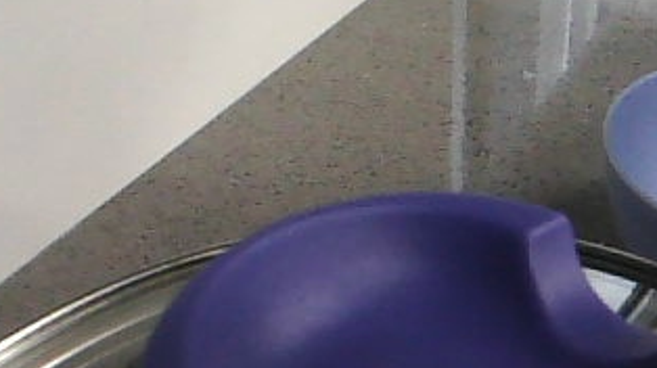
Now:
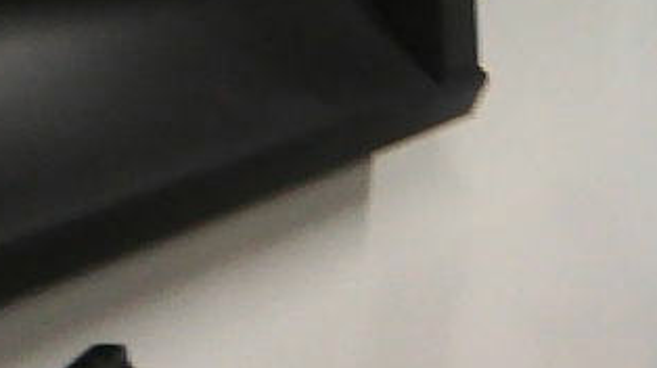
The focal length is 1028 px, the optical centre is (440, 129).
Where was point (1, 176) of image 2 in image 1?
out of view
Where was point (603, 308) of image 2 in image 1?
out of view
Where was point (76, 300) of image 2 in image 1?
out of view
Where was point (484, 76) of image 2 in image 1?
out of view
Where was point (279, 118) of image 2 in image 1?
out of view
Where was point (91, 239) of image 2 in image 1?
out of view
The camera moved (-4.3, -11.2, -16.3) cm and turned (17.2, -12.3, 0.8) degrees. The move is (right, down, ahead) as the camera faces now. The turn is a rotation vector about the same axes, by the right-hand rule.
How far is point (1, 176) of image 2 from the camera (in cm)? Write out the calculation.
Same point in image 1: out of view, so can't triangulate
Estimated depth ≈ 32.6 cm
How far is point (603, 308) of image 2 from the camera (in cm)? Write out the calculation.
Same point in image 1: out of view, so can't triangulate
Estimated depth ≈ 78.5 cm
